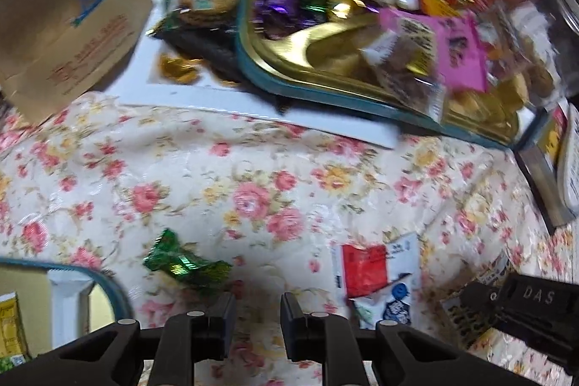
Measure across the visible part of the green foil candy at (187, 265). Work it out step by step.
Physical span: about 6.0 cm
Opposite edges: (152, 245), (224, 287)
Span in pixels = sqrt((224 - 152)^2 + (287 - 245)^2) = 83 px
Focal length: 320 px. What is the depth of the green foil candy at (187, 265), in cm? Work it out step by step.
Depth = focal length * physical span / span in pixels = 320 * 6.0 / 83 = 23.1 cm
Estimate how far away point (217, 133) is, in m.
0.224
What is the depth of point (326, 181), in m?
0.247
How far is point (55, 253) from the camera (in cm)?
21.8
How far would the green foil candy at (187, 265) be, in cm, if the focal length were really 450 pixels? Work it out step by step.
Depth = focal length * physical span / span in pixels = 450 * 6.0 / 83 = 32.5 cm
